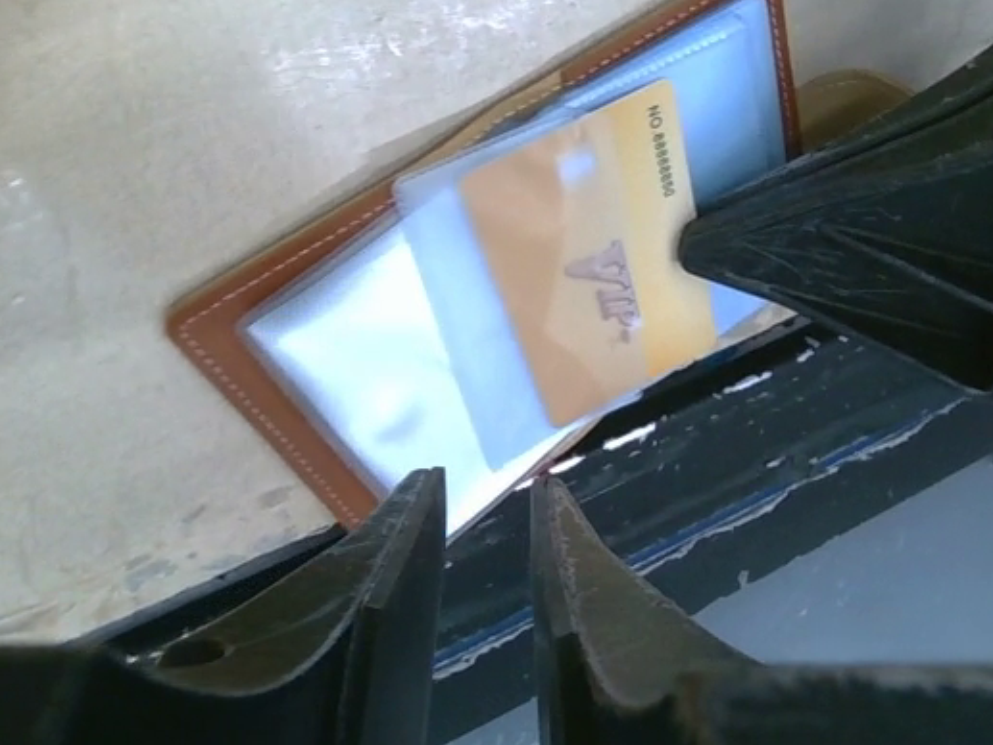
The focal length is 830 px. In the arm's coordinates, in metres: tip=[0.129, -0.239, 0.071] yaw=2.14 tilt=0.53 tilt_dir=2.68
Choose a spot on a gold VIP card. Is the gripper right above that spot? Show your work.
Gold VIP card: at (577, 206)
Where the gripper would land: (383, 333)
Gap right in the image ≈ 0.048 m
Gap up in the image ≈ 0.025 m
Image right, in the arm's axes = (cos(yaw), sin(yaw)) = (cos(2.14), sin(2.14)) = (-0.539, 0.842)
Image up, in the arm's axes = (-sin(yaw), cos(yaw)) = (-0.842, -0.539)
Move = gap right · image right + gap up · image up = 0.048 · (-0.539, 0.842) + 0.025 · (-0.842, -0.539) = (-0.047, 0.027) m
Target = tip + move = (0.129, -0.239) + (-0.047, 0.027) = (0.082, -0.212) m
Distance to move = √((-0.047)² + 0.027²) = 0.054 m
Lined up (within 0.02 m)? 0.054 ≥ 0.02, so no
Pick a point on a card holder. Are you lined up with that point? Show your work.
Card holder: at (266, 388)
Where the gripper would land: (383, 333)
Gap right in the image ≈ -0.027 m
Gap up in the image ≈ -0.011 m
Image right, in the arm's axes = (cos(yaw), sin(yaw)) = (cos(2.14), sin(2.14)) = (-0.539, 0.842)
Image up, in the arm's axes = (-sin(yaw), cos(yaw)) = (-0.842, -0.539)
Move = gap right · image right + gap up · image up = -0.027 · (-0.539, 0.842) + (-0.011) · (-0.842, -0.539) = (0.024, -0.017) m
Target = tip + move = (0.129, -0.239) + (0.024, -0.017) = (0.153, -0.256) m
Distance to move = √(0.024² + (-0.017)²) = 0.029 m
Lined up (within 0.02 m)? 0.029 ≥ 0.02, so no
